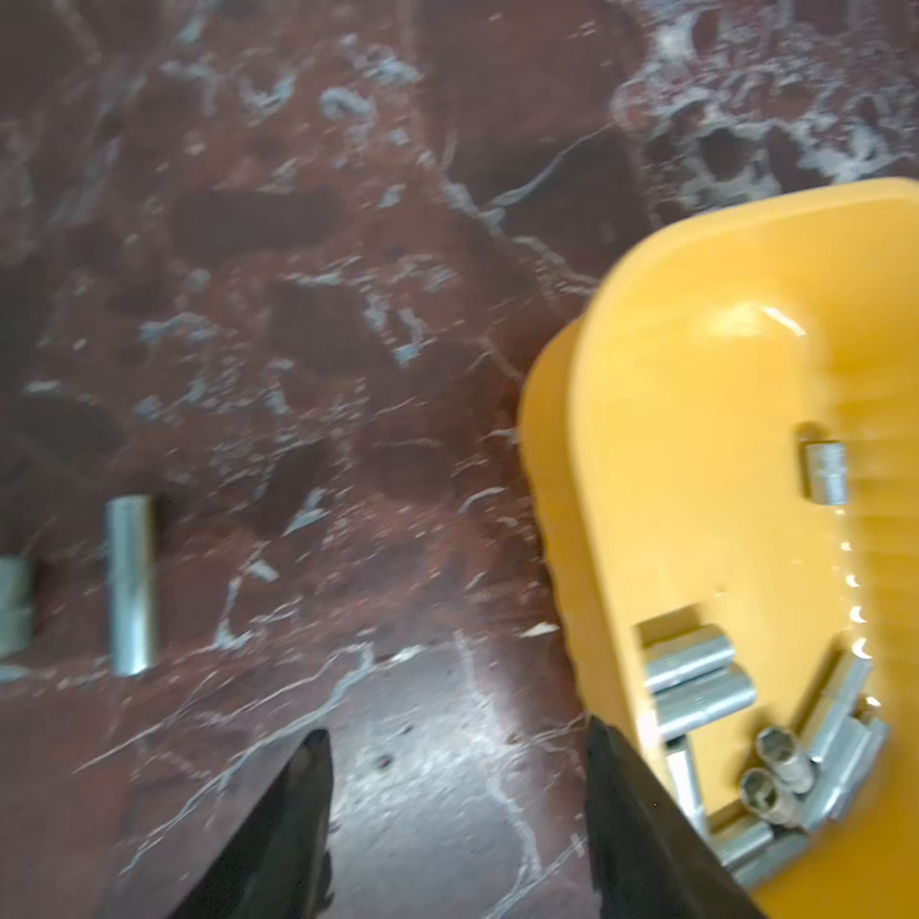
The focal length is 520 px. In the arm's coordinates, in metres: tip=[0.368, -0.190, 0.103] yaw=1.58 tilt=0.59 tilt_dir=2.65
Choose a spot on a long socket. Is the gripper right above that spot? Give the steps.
Long socket: pixel (129, 511)
Spot straight below the gripper: (386, 625)
Offset right in the image ~ -0.075 m
Offset up in the image ~ 0.038 m
Image right, in the arm's axes = (cos(yaw), sin(yaw)) = (cos(1.58), sin(1.58)) = (-0.009, 1.000)
Image up, in the arm's axes = (-sin(yaw), cos(yaw)) = (-1.000, -0.009)
Move = offset right * image right + offset up * image up = -0.075 * (-0.009, 1.000) + 0.038 * (-1.000, -0.009) = (-0.037, -0.075) m
New position = tip + move = (0.368, -0.190) + (-0.037, -0.075) = (0.331, -0.265) m
Distance to move = sqrt((-0.037)**2 + (-0.075)**2) = 0.084 m
Lined up (within 0.02 m)? 0.084 >= 0.02, so no
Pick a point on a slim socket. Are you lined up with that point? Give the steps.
Slim socket: pixel (833, 710)
Spot straight below the gripper: (386, 625)
Offset right in the image ~ 0.185 m
Offset up in the image ~ -0.044 m
Image right, in the arm's axes = (cos(yaw), sin(yaw)) = (cos(1.58), sin(1.58)) = (-0.009, 1.000)
Image up, in the arm's axes = (-sin(yaw), cos(yaw)) = (-1.000, -0.009)
Move = offset right * image right + offset up * image up = 0.185 * (-0.009, 1.000) + (-0.044) * (-1.000, -0.009) = (0.042, 0.185) m
New position = tip + move = (0.368, -0.190) + (0.042, 0.185) = (0.410, -0.005) m
Distance to move = sqrt(0.042**2 + 0.185**2) = 0.190 m
Lined up (within 0.02 m)? 0.190 >= 0.02, so no
